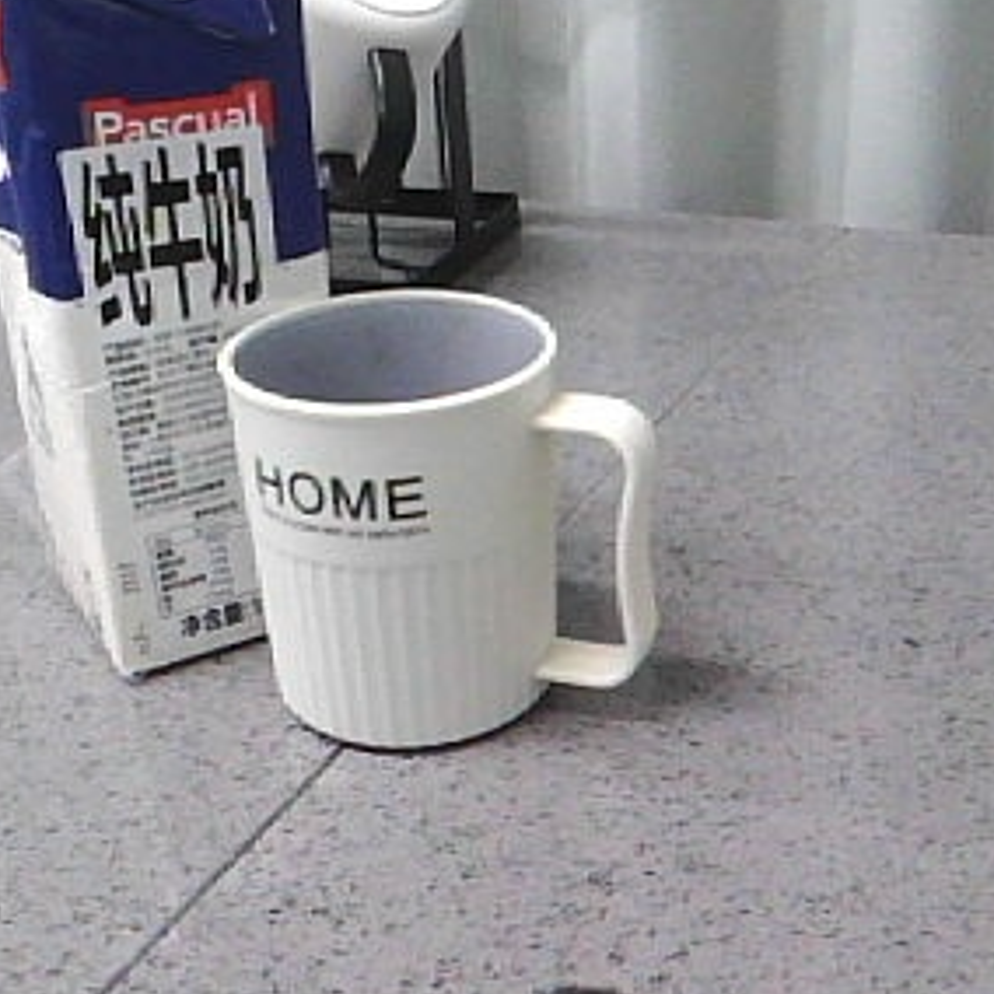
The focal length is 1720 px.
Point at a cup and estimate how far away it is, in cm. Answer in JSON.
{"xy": [400, 418], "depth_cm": 39.1}
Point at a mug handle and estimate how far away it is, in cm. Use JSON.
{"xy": [596, 418], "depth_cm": 41.0}
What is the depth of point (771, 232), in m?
0.786
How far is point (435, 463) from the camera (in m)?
0.398
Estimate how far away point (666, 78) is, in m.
0.814
